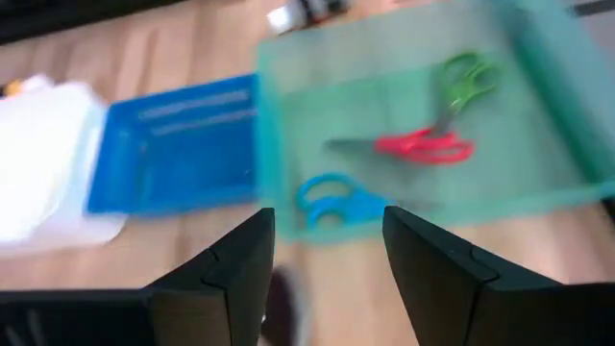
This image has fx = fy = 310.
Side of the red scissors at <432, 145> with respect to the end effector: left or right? Right
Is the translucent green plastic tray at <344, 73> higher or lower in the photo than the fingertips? Higher
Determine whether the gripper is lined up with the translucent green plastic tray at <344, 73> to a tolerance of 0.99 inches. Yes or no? No
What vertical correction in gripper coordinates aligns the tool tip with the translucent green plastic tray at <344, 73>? Up 3.5 centimeters
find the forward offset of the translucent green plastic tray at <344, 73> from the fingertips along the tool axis 25.4 centimeters
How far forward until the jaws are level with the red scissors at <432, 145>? 15.3 centimeters
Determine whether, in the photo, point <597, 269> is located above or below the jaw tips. Below
